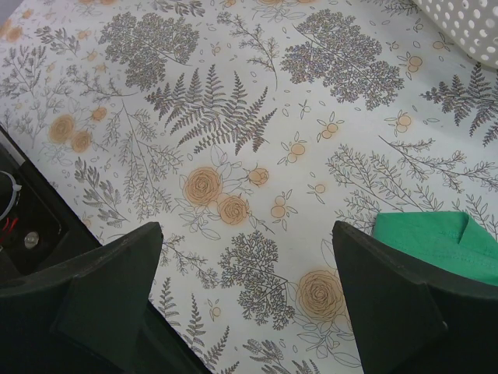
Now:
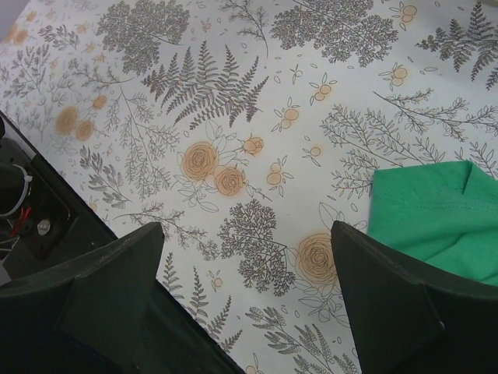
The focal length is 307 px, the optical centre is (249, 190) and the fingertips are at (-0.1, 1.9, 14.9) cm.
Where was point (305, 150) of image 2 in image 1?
[309, 186]
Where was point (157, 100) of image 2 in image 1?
[161, 118]
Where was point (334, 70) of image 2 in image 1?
[342, 110]
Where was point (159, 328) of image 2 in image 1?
[153, 354]
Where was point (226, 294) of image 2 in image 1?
[224, 324]
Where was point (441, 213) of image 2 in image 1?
[438, 261]
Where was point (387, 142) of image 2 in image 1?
[390, 187]
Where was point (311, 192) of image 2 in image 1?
[314, 228]
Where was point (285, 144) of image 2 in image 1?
[291, 178]
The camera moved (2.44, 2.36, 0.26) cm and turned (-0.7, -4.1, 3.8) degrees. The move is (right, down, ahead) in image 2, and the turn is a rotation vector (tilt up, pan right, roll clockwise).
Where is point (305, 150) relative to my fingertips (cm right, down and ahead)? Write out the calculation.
Match in image 1: (309, 186)
Lens distortion: small
Corrected for the turn = (309, 186) rotated by (0.7, 4.1, -3.8) degrees = (332, 177)
Disparity in x = 332 - 305 = 27 px
Pixels from centre = 332 - 249 = 83 px
Depth = (focal length * move right - pixels from centre * move ahead) / disparity = (307 * 2.44 - 83 * 0.26) / 27 = (749.08 - 21.58) / 27 = 727.5 / 27 = 26.9 cm
Right of the camera = (x - centre x) * depth / focal length = (305 - 249) * 26.9 / 307 = 4.9 cm
Down from the camera = (y - centre y) * depth / focal length = (150 - 190) * 26.9 / 307 = -3.5 cm
From the fingertips = (right, down, depth) - fingertips = (4.9, -3.5, 26.9) - (-0.1, 1.9, 14.9) = (5.0, -5.4, 12.0) cm
Would the fingertips close on that exact spot? no
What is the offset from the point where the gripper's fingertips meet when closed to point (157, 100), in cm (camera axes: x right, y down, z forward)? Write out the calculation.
Match in image 1: (161, 118)
Lens distortion: small
Corrected for the turn = (161, 118) rotated by (0.7, 4.1, -3.8) degrees = (180, 121)
Disparity in x = 180 - 157 = 23 px
Pixels from centre = 180 - 249 = -69 px
Depth = (focal length * move right - pixels from centre * move ahead) / disparity = (307 * 2.44 - (-69) * 0.26) / 23 = (749.08 - (-17.94)) / 23 = 767.02 / 23 = 33.3 cm
Right of the camera = (x - centre x) * depth / focal length = (157 - 249) * 33.3 / 307 = -10.0 cm
Down from the camera = (y - centre y) * depth / focal length = (100 - 190) * 33.3 / 307 = -9.8 cm
From the fingertips = (right, down, depth) - fingertips = (-10.0, -9.8, 33.3) - (-0.1, 1.9, 14.9) = (-9.9, -11.7, 18.4) cm
Would the fingertips close on that exact spot? no
